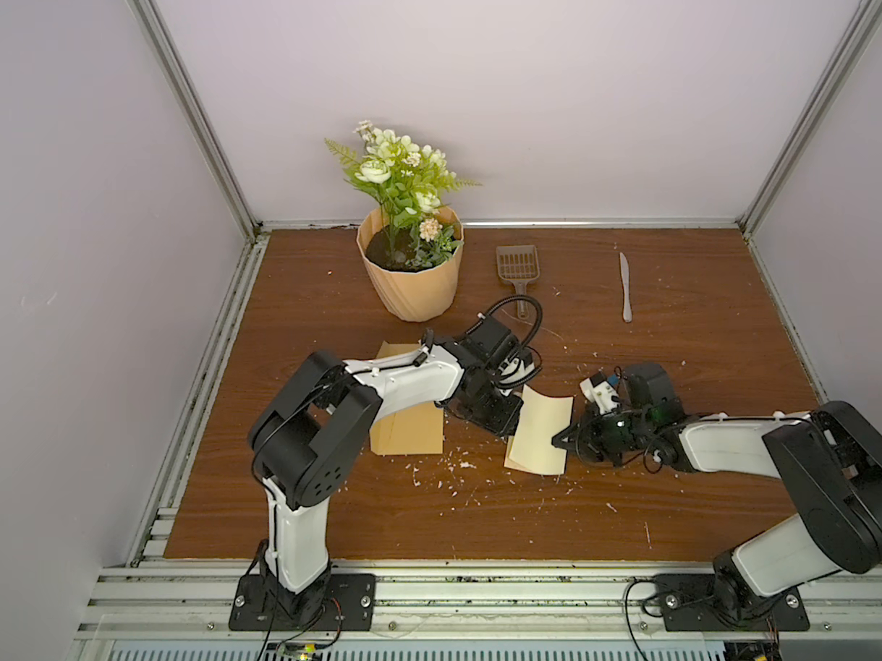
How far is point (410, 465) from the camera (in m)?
0.879
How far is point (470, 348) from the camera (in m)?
0.774
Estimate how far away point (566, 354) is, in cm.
101.4
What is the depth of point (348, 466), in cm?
52.6
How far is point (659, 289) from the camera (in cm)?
112.1
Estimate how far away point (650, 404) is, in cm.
73.9
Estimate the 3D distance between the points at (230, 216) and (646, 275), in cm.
95.0
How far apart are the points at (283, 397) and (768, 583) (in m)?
0.589
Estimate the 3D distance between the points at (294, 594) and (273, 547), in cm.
7.7
